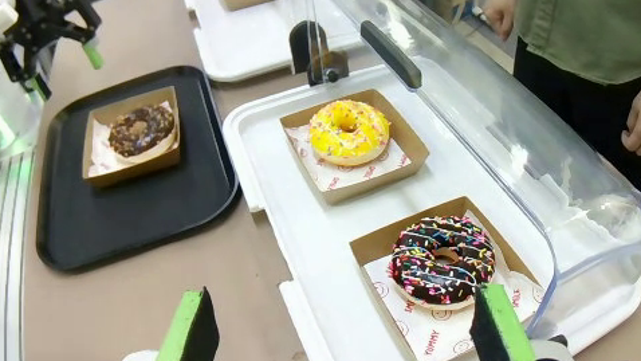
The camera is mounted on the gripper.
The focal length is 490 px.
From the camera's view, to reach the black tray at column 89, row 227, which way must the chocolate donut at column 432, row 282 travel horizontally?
left
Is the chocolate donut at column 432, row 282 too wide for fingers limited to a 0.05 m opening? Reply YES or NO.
YES
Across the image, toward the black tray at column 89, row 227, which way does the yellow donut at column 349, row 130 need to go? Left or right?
left
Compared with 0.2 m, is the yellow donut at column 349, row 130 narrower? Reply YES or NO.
YES
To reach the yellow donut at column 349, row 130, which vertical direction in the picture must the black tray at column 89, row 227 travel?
up
